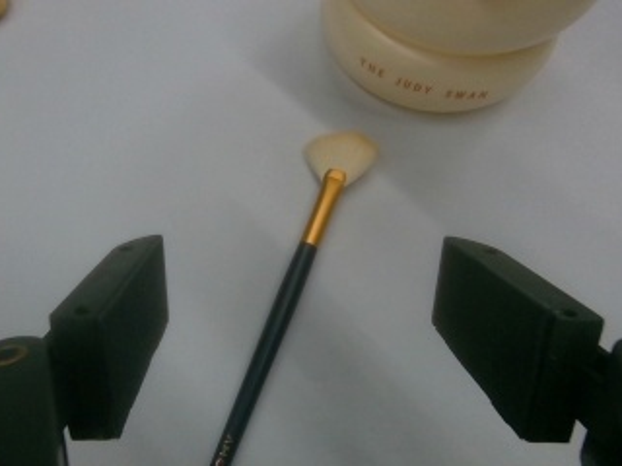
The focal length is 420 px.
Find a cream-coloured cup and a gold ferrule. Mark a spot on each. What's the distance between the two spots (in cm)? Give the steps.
Cream-coloured cup: at (426, 80), depth ≈ 16.9 cm
Gold ferrule: at (335, 177), depth ≈ 17.5 cm
Gap across the image ≈ 5.2 cm
Depth gap = 17.5 − 16.9 = 0.6 cm
Straight-line distance = √(gap across the image² + depth gap²) = √(5.2² + 0.6²) = 5.2 cm
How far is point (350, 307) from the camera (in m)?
0.160
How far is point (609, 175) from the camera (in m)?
0.180
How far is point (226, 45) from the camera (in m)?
0.211
